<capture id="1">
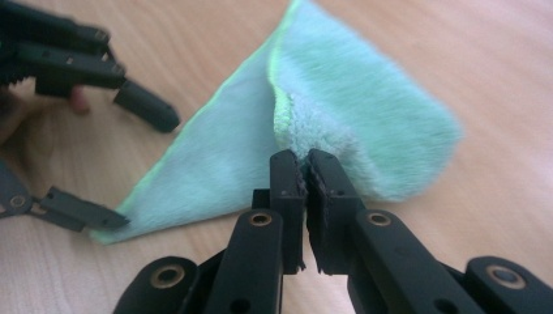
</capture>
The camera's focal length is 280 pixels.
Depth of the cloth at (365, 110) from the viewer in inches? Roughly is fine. Somewhere near 8 inches.
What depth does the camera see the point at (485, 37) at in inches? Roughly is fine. That's 10 inches.
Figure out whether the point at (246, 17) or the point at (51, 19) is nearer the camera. Looks like the point at (51, 19).
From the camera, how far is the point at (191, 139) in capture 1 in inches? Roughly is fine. The camera is 7 inches from the point at (191, 139) in capture 1.
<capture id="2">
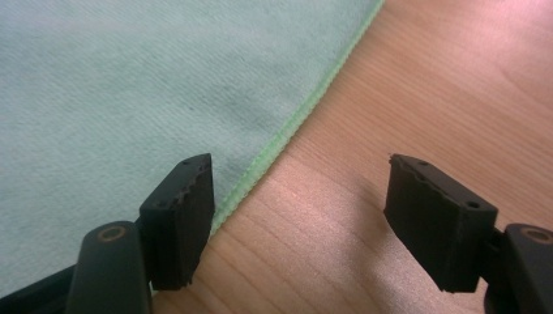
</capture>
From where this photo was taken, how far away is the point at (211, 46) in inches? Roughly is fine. 5 inches.
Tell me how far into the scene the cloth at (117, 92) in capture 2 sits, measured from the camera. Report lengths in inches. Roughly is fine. Maybe 5 inches.
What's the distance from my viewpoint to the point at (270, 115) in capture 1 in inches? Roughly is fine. Somewhere near 8 inches.
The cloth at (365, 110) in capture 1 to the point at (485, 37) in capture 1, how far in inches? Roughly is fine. Straight line: 6 inches.
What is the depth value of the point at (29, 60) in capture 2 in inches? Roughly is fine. Estimated at 5 inches.
